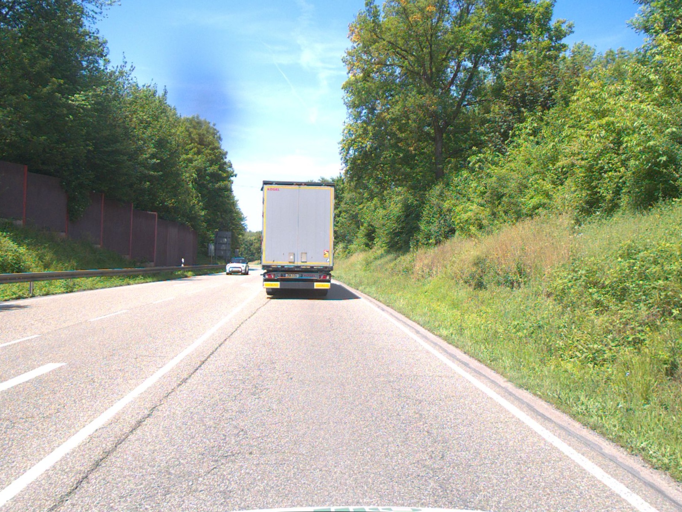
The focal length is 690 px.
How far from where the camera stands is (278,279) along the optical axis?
2385cm

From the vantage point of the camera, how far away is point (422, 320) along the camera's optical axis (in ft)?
52.6

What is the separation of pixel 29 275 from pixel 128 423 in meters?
20.2

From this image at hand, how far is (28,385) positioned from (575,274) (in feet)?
32.9

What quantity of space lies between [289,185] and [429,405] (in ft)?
55.8

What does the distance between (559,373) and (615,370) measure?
99 centimetres

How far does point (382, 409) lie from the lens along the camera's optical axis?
23.2ft

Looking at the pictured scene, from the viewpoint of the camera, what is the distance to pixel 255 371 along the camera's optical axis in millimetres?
9150

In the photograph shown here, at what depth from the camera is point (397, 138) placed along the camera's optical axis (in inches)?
1709

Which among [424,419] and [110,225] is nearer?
[424,419]

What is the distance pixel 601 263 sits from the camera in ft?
40.7

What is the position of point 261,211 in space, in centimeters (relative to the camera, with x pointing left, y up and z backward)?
(272, 144, -2344)

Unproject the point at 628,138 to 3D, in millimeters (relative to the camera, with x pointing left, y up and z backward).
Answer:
(-6161, 2398, -14833)

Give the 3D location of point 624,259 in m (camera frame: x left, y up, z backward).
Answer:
(-4.62, -0.06, -11.31)

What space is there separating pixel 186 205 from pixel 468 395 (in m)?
58.4

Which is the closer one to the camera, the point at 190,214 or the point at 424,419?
the point at 424,419

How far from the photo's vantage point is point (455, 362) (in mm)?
10255

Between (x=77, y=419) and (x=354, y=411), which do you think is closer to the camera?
(x=77, y=419)

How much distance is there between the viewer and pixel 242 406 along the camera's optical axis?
23.1ft

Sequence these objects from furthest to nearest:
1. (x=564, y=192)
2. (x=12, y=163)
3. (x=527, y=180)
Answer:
(x=12, y=163), (x=527, y=180), (x=564, y=192)

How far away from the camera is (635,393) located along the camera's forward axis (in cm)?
767

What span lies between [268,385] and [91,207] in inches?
1460

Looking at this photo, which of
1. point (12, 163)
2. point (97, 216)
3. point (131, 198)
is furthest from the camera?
point (131, 198)
